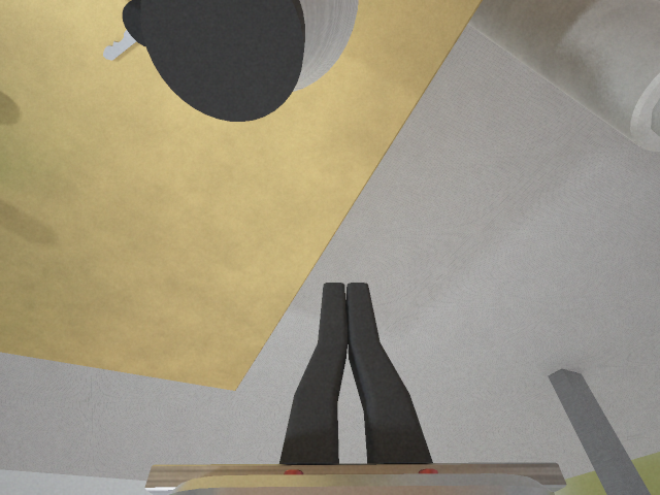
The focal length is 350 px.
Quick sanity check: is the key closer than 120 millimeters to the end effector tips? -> No
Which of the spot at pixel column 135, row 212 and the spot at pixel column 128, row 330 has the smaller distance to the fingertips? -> Nearer: the spot at pixel column 135, row 212
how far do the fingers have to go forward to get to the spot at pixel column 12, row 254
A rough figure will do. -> Something like 170 millimeters.
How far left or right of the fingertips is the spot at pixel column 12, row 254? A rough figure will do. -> 346 millimeters to the left, more or less.
